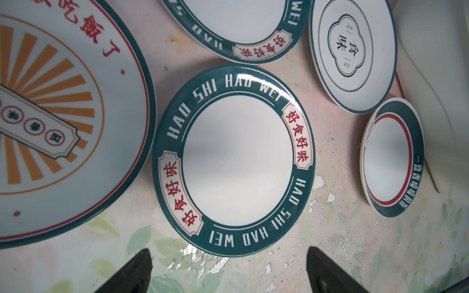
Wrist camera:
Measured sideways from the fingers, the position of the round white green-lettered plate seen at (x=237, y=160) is 0.9 cm right.
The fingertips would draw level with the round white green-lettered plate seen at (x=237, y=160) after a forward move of 9.8 cm.
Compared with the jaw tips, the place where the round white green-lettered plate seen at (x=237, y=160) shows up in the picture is higher.
